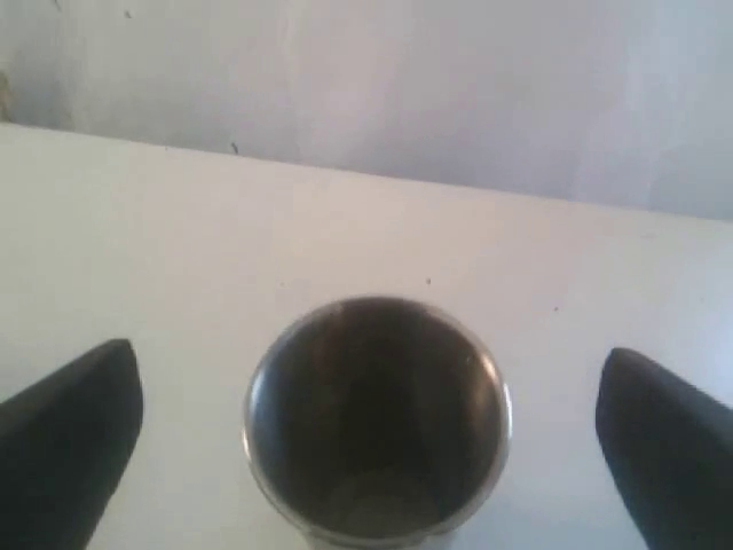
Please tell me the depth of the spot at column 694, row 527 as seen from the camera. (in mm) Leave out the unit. 89
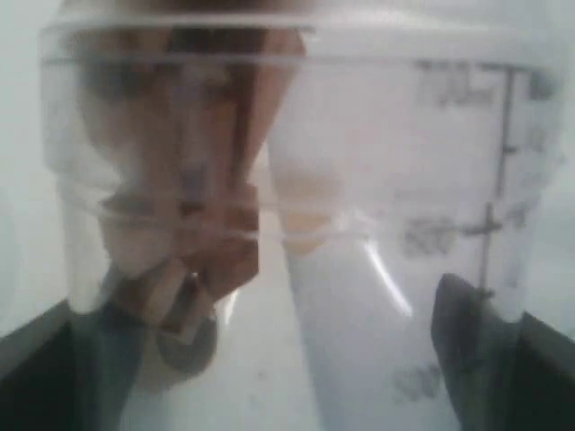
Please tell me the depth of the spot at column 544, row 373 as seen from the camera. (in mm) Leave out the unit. 72
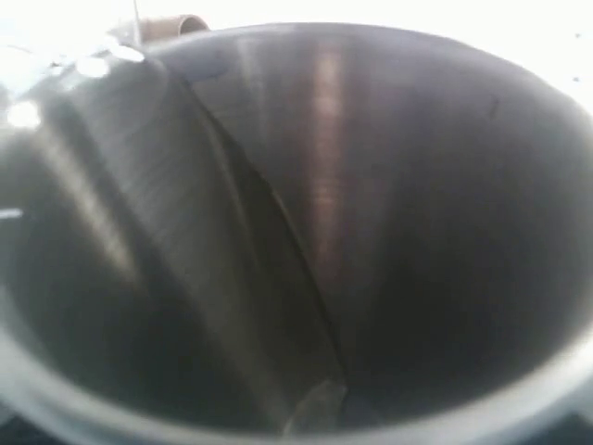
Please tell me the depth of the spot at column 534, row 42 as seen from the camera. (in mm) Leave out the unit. 596
